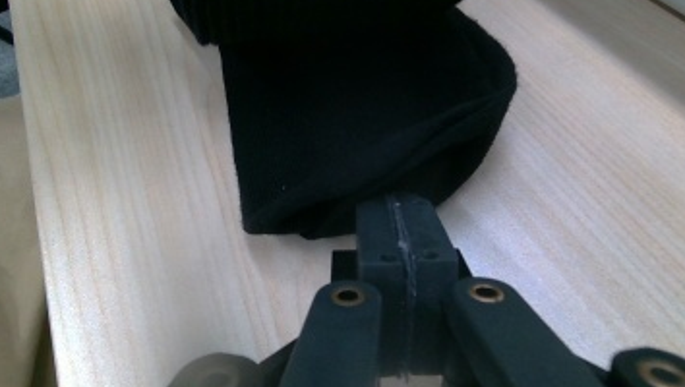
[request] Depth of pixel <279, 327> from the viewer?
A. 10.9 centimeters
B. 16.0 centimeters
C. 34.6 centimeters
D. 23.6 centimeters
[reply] A
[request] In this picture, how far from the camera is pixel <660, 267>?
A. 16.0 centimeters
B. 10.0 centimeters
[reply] B
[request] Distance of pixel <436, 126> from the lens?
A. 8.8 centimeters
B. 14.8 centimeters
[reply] A
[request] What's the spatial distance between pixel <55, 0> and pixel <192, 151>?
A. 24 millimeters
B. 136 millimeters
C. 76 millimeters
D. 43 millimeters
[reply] B
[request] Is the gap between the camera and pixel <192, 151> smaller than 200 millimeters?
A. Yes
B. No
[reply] A
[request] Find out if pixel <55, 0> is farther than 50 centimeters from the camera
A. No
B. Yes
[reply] A
